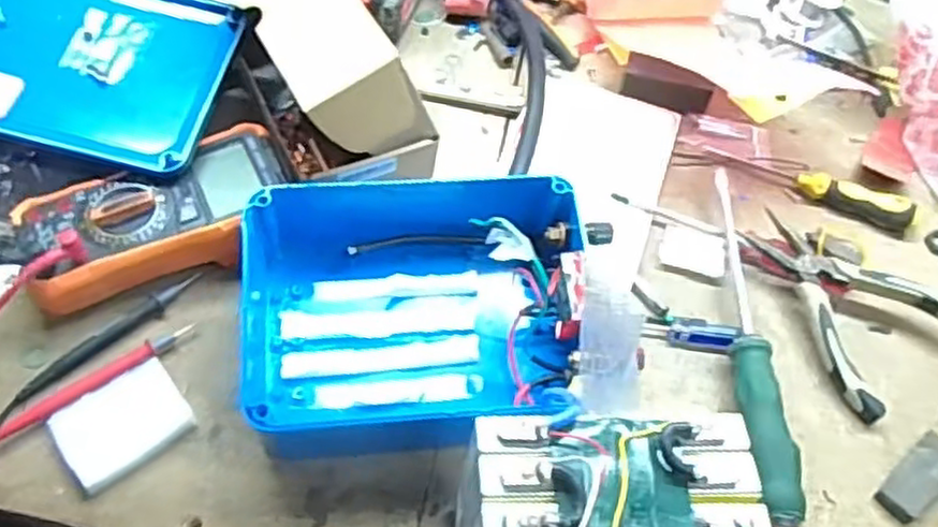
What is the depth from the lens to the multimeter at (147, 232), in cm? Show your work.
Edges: (17, 239), (278, 148)
Physical span across the view ≈ 18.5 cm
Span in the image = √((278 - 17)² + (239 - 148)²) = 276 px
Focal length ≈ 760 px
Depth = focal length · physical span / span in the image = 760 · 18.5 / 276 = 50.9 cm
